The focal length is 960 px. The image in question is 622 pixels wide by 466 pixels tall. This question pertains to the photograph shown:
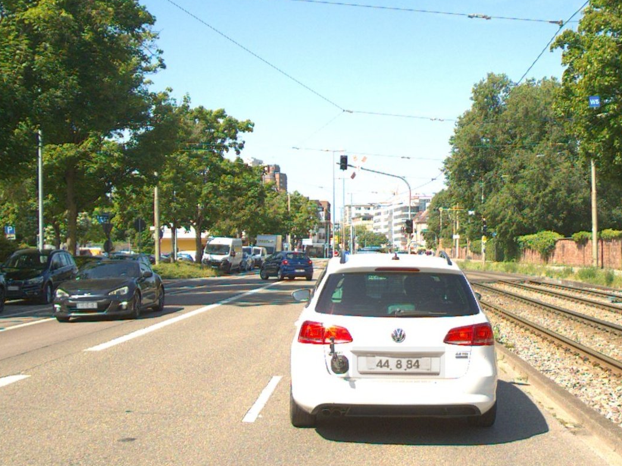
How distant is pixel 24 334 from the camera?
1815 cm

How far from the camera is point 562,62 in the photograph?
4475cm

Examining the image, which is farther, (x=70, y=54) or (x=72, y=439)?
(x=70, y=54)

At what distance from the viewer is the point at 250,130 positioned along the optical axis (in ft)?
245

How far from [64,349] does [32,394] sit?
459 centimetres

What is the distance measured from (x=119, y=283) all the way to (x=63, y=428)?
14.2 meters

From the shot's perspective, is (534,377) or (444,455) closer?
(444,455)

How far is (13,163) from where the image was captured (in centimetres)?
3296

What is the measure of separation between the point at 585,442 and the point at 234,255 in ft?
209

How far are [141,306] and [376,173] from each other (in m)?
30.4

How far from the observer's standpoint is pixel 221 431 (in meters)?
7.95

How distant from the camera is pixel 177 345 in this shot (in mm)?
15181

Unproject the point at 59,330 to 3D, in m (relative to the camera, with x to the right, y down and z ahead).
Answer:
(-4.73, 1.77, 18.64)

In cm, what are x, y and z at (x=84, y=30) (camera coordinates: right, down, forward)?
(-756, -649, 3310)

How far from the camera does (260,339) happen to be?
16.1 m

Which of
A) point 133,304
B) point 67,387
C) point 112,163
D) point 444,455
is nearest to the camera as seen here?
point 444,455

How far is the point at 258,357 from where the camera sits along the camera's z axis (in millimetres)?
13273

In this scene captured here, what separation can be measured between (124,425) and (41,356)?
19.2 feet

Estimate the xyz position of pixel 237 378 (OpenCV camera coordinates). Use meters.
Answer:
(-0.84, 1.59, 11.12)

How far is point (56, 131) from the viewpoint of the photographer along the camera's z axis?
37130 millimetres

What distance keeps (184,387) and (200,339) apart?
18.2ft

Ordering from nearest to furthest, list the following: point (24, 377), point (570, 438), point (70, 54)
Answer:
point (570, 438)
point (24, 377)
point (70, 54)

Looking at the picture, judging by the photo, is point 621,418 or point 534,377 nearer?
point 621,418
